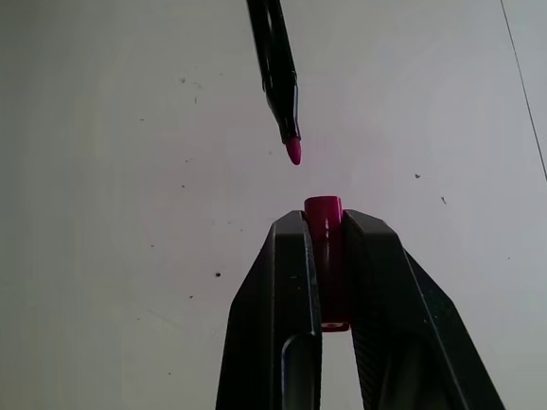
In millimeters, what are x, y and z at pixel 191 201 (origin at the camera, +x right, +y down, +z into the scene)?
(-34, -2, 155)

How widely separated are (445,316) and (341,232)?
34 millimetres

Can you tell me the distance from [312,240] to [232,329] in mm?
35

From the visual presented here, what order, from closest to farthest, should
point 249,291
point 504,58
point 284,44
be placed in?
point 249,291 → point 284,44 → point 504,58

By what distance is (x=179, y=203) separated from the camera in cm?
15.3

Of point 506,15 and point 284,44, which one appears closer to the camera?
point 284,44

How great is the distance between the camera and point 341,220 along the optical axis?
0.096 metres

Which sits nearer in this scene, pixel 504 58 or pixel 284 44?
pixel 284 44

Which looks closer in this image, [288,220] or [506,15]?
[288,220]

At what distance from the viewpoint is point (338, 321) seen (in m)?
0.083

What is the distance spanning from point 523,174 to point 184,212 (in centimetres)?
22.4

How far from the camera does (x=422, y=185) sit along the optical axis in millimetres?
203

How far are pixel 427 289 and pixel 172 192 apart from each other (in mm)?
111

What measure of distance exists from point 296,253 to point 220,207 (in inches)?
3.55

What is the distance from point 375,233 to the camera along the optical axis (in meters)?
0.079

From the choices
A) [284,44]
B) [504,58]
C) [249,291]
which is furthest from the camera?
[504,58]

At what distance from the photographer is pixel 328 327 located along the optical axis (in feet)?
0.277

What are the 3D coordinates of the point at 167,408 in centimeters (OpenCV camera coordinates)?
(-3.6, 6.9, 12.6)

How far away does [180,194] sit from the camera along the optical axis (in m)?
0.154

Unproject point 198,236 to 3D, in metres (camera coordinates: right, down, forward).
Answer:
(-0.030, 0.013, 0.151)

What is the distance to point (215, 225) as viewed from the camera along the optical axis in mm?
155

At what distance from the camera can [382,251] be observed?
73 mm

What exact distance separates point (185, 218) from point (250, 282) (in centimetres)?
8.7
